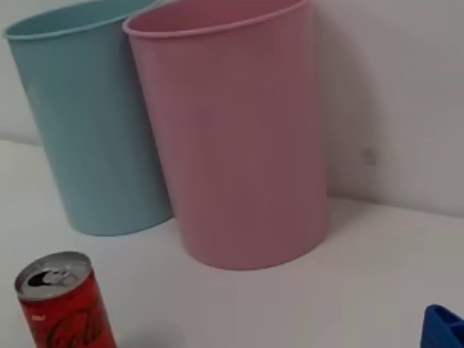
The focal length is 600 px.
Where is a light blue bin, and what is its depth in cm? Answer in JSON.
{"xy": [81, 83], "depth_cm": 56.9}
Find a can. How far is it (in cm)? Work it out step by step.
Pixel: (63, 302)
Edge pixels: (36, 343), (107, 320)
Size in the image = sqrt((107 - 36)**2 + (343 - 320)**2) = 75 px
Actual size ~ 4.9 cm
Distance = focal length * actual size / size in the image = 600 * 4.9 / 75 = 39.2 cm
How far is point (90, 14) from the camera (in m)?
0.681
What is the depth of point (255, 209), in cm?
51.7
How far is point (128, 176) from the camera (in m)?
0.617
